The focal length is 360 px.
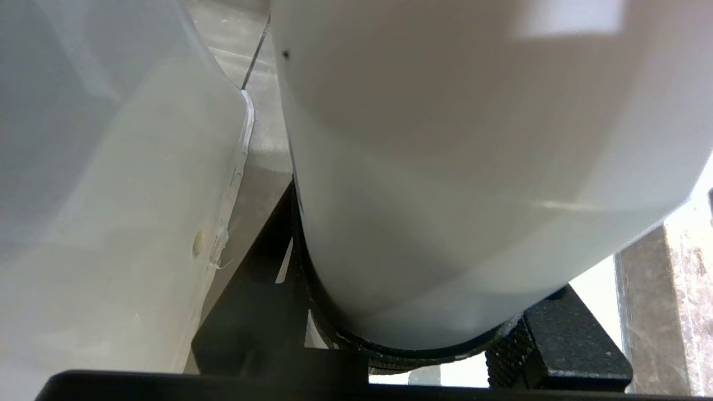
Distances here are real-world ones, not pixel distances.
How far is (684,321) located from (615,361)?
21.5 cm

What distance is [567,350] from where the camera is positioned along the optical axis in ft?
0.232

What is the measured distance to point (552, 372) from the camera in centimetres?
6.7

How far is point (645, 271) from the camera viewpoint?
9.73 inches

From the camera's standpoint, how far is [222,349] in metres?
0.069

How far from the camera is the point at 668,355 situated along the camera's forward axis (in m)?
0.221

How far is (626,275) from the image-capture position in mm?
262

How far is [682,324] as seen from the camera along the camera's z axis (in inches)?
8.54

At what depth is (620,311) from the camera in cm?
26.0

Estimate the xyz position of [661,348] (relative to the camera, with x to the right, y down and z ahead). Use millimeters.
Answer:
(194, 93, 225)

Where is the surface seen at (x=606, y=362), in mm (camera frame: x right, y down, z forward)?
(49, 31, 69)

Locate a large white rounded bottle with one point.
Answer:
[473,167]
